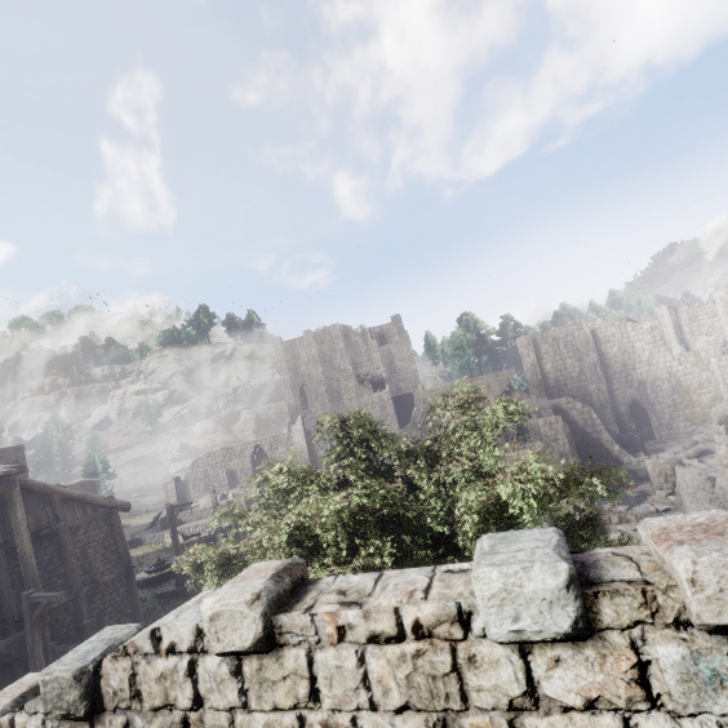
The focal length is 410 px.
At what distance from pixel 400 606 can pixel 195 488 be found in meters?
44.8

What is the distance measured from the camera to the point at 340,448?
9.84 metres

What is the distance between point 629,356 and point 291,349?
146ft

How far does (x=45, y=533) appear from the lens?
17212 millimetres

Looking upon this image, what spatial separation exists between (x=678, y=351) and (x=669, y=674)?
4157cm

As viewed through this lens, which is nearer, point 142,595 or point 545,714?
point 545,714

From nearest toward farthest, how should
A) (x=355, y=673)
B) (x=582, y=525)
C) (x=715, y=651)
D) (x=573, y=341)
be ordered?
(x=715, y=651), (x=355, y=673), (x=582, y=525), (x=573, y=341)

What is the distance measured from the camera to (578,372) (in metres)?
38.1

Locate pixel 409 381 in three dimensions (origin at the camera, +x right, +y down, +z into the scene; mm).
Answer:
(7000, 2772, 62529)

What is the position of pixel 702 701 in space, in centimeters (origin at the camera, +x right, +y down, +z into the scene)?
(194, 194, 232)

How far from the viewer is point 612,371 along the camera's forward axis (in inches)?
1462

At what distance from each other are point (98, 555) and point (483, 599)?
72.1 ft

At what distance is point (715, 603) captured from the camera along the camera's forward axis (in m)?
2.24

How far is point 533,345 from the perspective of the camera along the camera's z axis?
39.7 m

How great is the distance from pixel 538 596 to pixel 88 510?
22281mm

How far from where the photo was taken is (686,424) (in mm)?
34975

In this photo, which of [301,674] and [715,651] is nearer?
[715,651]

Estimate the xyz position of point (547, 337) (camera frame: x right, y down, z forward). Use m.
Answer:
(17.55, -2.44, 39.20)

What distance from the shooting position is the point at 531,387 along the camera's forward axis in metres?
39.4

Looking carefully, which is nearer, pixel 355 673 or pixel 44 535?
pixel 355 673

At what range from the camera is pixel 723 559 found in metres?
2.24

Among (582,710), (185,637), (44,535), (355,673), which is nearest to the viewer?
(582,710)

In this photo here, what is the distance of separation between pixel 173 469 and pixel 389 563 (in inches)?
2846
